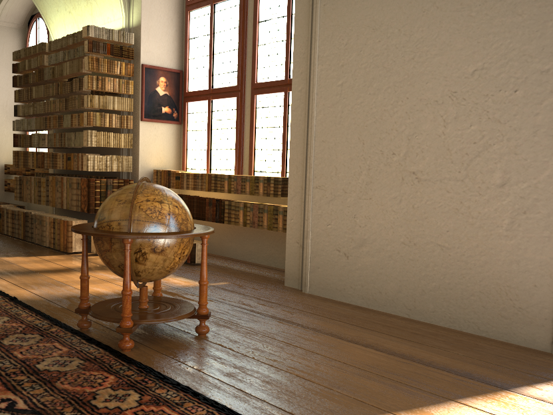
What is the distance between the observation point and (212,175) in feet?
30.9

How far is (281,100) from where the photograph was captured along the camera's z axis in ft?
30.0

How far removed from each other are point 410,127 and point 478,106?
77 centimetres

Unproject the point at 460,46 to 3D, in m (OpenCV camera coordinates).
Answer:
(1.80, -1.58, 5.88)

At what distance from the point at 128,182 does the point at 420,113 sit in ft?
19.3

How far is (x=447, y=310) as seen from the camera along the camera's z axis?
6.02 meters

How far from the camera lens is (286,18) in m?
9.03

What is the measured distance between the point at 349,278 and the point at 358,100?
2.06 meters

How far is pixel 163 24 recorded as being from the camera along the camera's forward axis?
10710mm

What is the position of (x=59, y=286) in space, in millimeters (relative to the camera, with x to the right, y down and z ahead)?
(-2705, 990, 7262)

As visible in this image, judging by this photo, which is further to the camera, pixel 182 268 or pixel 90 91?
pixel 90 91

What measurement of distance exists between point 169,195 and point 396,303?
2.84 m

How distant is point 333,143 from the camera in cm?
709

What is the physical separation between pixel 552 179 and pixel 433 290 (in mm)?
1621

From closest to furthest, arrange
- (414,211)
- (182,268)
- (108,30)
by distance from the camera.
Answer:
(414,211)
(182,268)
(108,30)

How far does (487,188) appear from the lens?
5693mm

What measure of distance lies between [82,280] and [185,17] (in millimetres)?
7017

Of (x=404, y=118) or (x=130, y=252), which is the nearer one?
(x=130, y=252)

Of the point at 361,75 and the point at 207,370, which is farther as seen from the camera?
the point at 361,75

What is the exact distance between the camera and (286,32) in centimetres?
904

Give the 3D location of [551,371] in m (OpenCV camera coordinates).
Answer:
(2.21, 1.32, 4.77)

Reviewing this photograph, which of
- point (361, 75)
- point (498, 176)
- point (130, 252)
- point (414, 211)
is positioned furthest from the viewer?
point (361, 75)

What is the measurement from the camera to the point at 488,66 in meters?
5.67
